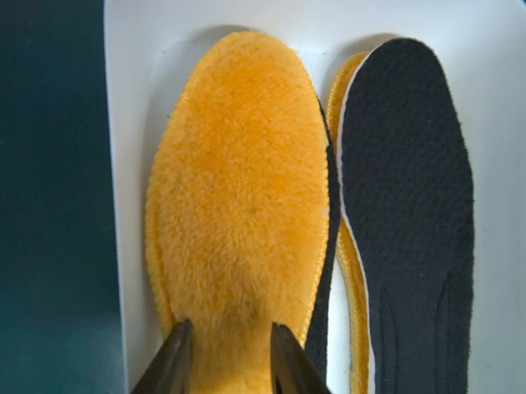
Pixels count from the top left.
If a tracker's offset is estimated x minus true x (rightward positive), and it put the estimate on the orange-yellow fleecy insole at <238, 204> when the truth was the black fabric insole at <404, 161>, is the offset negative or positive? Negative.
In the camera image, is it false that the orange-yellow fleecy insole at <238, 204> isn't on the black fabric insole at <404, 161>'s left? Yes.
